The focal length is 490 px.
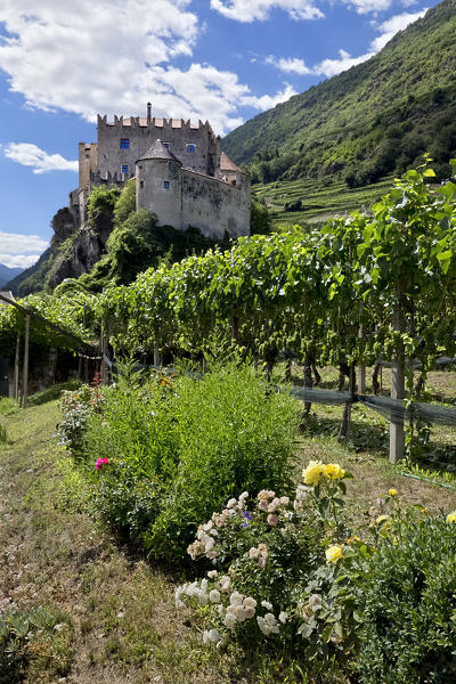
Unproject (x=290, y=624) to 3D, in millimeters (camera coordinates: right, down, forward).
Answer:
(352, 1597, 2799)

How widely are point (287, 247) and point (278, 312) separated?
138 centimetres

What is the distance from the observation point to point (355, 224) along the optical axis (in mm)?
6336

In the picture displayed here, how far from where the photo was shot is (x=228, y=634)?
2971mm

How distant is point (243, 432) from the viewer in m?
3.63

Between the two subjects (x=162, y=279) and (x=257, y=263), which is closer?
(x=257, y=263)

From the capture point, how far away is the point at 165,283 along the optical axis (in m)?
11.5

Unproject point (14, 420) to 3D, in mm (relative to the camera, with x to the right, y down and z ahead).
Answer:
(-5823, 2127, 13469)

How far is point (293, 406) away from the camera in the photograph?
4.00m

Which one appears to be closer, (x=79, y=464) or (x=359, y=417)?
(x=79, y=464)

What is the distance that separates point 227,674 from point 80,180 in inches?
2903

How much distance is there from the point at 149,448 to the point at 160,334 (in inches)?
333

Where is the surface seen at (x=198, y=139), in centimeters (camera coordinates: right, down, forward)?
(-364, -2536, 6197)

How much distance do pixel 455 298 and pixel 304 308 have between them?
89.7 inches

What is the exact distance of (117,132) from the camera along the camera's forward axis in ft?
200

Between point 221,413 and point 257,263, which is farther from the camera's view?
point 257,263

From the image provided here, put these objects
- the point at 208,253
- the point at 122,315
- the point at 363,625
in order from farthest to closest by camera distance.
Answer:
the point at 122,315 → the point at 208,253 → the point at 363,625

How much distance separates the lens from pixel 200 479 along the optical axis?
362 cm

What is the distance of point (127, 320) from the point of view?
1491 cm

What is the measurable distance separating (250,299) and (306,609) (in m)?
6.33

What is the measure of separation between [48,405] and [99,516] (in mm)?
10636

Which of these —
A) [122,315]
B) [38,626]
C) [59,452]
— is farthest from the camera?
[122,315]

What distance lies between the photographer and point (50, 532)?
4980 mm
